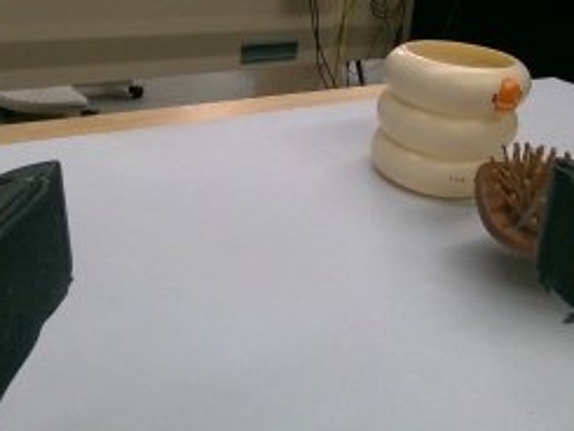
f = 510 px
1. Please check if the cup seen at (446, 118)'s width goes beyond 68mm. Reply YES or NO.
YES
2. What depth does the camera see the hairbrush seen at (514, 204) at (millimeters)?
Around 282mm.
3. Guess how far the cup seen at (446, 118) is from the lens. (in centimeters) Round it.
That's 35cm.
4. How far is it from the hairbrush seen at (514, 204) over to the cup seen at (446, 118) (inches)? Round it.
Roughly 3in in a straight line.
